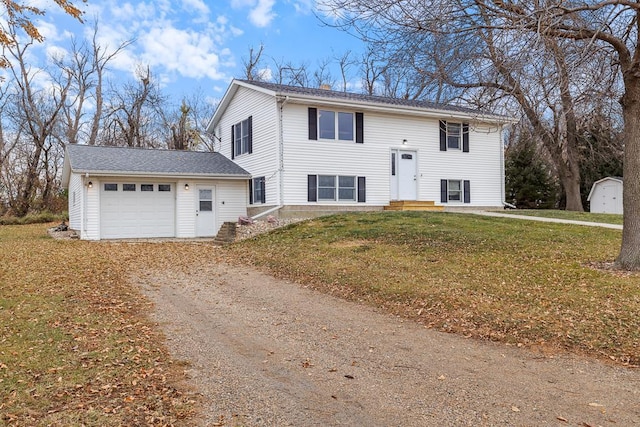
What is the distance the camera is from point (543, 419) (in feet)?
11.1

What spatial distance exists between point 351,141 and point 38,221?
20.1 meters

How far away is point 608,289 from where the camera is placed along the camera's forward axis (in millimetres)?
6871

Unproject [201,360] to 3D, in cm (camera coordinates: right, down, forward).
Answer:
(-119, 148, 466)

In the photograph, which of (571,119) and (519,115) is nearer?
(519,115)

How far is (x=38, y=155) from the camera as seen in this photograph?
30.0 metres

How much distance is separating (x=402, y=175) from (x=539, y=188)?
13.8 meters

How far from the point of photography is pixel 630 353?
4797 mm

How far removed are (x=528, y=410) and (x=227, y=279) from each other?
6.73 metres

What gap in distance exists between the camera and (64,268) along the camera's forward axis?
9.84 metres

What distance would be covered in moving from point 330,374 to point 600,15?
25.8 ft

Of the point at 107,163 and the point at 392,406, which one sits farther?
the point at 107,163

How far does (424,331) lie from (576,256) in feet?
17.6

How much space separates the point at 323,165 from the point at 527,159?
53.9ft

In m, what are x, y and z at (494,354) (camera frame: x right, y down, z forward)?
(1.84, 1.49, 4.88)

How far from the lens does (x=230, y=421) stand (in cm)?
332

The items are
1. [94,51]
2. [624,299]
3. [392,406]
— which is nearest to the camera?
[392,406]

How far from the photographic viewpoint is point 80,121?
34.2 metres

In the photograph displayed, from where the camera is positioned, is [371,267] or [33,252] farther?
[33,252]

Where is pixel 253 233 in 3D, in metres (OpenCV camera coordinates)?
(-2.14, 0.64, 14.87)

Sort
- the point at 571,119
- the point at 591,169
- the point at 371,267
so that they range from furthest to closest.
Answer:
the point at 591,169 > the point at 571,119 > the point at 371,267

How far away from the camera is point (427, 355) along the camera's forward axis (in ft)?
15.9

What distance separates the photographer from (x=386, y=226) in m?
13.2
